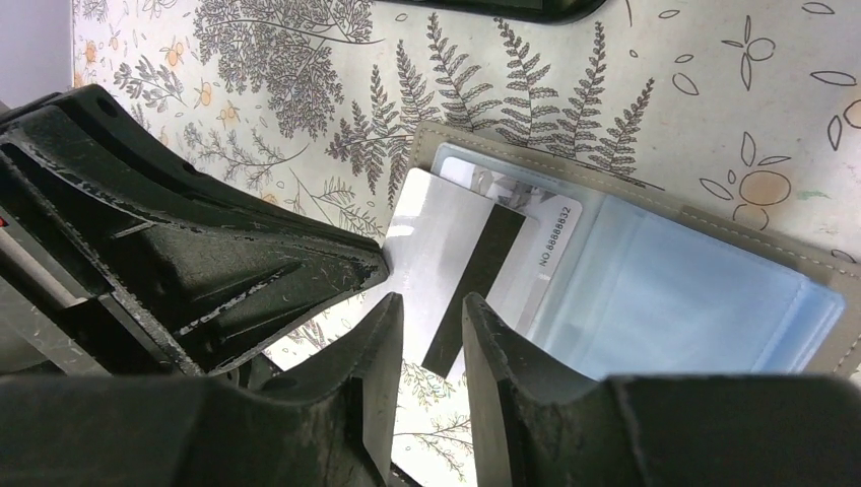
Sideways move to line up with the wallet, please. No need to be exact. Right 108 millimeters.
